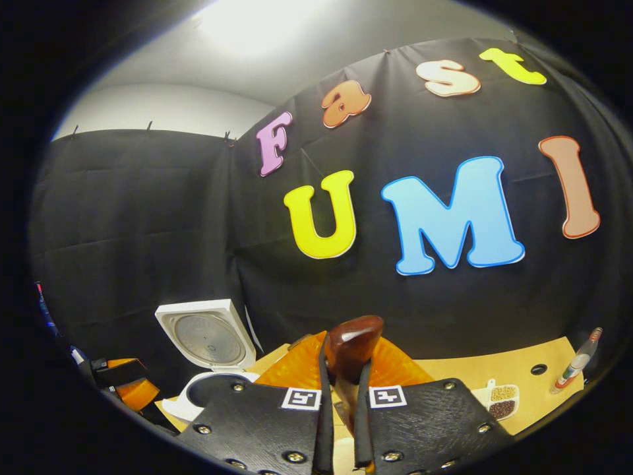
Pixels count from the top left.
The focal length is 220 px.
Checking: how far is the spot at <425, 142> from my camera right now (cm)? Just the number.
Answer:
47.7
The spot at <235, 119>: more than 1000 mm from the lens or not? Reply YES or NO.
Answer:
YES
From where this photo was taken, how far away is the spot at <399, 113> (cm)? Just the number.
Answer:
51.8
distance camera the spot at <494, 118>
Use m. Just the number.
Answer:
0.320
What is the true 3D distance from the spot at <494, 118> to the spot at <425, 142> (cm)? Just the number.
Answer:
23.8
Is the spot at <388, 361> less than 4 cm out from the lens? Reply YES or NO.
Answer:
NO
